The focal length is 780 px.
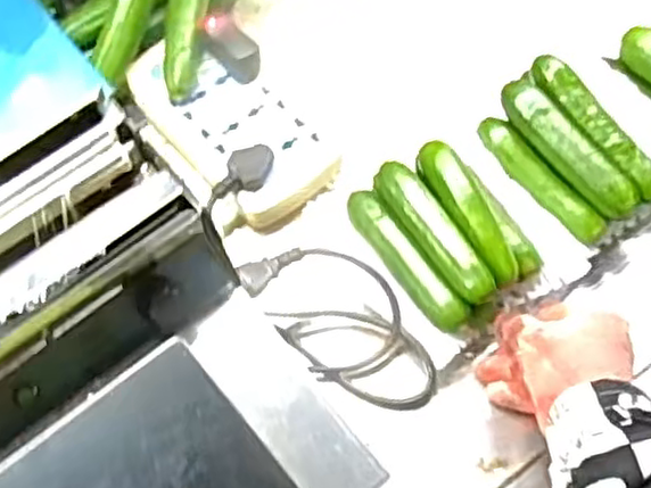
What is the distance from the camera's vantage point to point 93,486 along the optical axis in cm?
40.5

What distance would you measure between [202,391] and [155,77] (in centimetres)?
30.1

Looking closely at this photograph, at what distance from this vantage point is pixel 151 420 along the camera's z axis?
42.0cm

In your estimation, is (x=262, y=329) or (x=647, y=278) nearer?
(x=262, y=329)

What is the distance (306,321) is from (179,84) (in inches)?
8.30

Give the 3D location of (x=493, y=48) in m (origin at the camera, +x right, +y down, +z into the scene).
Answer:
(0.137, -0.161, 0.649)

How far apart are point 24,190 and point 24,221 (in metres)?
0.02

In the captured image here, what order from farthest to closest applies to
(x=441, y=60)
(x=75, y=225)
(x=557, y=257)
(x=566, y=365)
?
(x=441, y=60)
(x=557, y=257)
(x=566, y=365)
(x=75, y=225)

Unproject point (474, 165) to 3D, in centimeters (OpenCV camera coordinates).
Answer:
(11.2, -6.0, 60.0)

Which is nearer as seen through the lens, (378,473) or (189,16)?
(378,473)

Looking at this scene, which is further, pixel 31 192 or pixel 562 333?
pixel 562 333

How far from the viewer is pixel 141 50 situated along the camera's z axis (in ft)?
2.07

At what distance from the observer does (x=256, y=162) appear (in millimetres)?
585

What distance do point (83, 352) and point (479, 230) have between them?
0.897 feet

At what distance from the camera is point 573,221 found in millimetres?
573

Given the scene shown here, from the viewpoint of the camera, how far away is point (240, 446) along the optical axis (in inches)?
16.48

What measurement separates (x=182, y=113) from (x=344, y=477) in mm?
320

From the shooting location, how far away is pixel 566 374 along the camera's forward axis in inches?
18.02

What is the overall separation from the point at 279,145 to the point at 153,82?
0.391ft

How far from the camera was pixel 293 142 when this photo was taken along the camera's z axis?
604mm

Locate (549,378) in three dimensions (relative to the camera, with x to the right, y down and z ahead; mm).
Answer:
(131, 79, 466)

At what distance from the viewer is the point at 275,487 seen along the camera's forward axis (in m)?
0.41

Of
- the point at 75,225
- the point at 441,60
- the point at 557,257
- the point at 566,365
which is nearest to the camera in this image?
the point at 75,225
